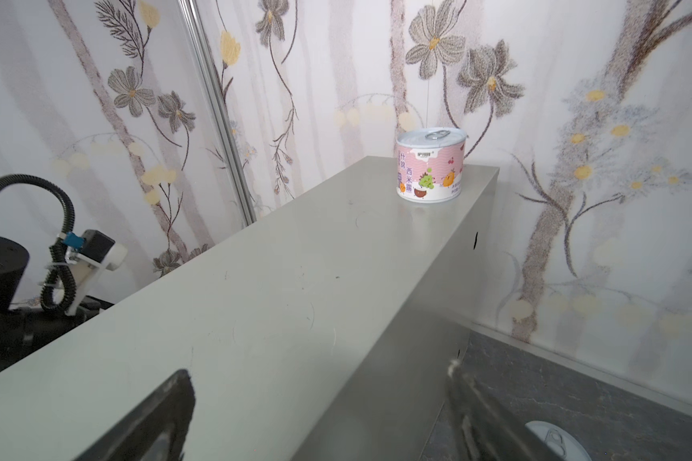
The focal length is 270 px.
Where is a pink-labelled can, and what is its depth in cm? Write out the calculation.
Location: (429, 149)
Opposite edges: (398, 165), (462, 165)
Span in pixels = 462 - 398 = 64 px
Physical span: about 6.8 cm
Distance from the camera = focal length * physical span / span in pixels = 270 * 6.8 / 64 = 28.7 cm
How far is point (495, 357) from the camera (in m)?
0.517
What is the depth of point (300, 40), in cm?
58.2
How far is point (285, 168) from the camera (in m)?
0.786
